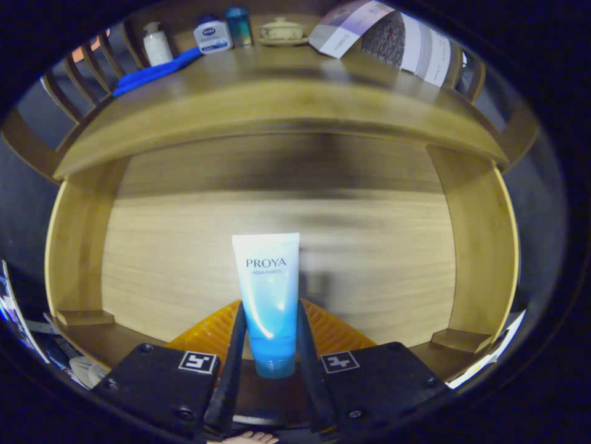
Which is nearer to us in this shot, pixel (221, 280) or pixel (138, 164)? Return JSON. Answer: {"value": "pixel (221, 280)"}
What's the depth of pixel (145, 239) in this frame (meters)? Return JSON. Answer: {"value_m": 0.187}
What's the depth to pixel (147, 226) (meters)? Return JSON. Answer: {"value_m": 0.192}
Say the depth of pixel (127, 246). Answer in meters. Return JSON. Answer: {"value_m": 0.183}
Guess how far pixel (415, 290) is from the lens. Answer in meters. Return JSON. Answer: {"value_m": 0.169}
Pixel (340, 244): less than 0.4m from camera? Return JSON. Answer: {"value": true}
